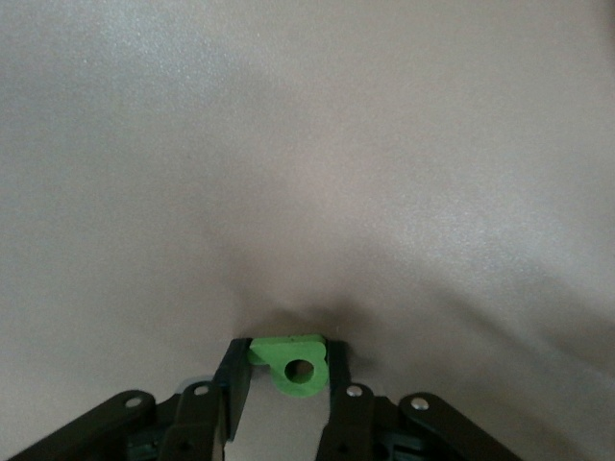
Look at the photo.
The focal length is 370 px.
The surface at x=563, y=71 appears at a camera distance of one hundred thirty-eight millimetres.
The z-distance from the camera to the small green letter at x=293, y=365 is one hundred fifty-three millimetres.
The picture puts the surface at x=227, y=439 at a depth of one hundred twenty-four millimetres.
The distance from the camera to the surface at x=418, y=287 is one hundred fifty-one millimetres.
